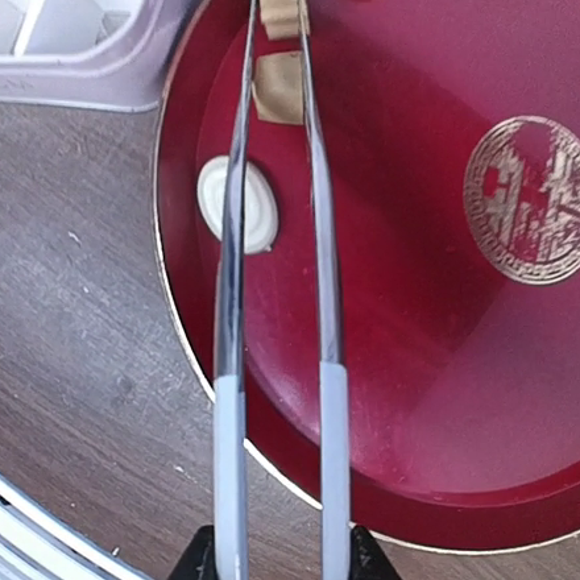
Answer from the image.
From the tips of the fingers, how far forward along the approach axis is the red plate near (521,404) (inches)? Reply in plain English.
In the gripper's forward direction, the gap from the tips to the red plate near (521,404) measures 3.1 inches.
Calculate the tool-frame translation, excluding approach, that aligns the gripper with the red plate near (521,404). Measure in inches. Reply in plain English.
The sideways and vertical offset from the gripper's axis to the red plate near (521,404) is 4.1 inches right and 0.9 inches down.
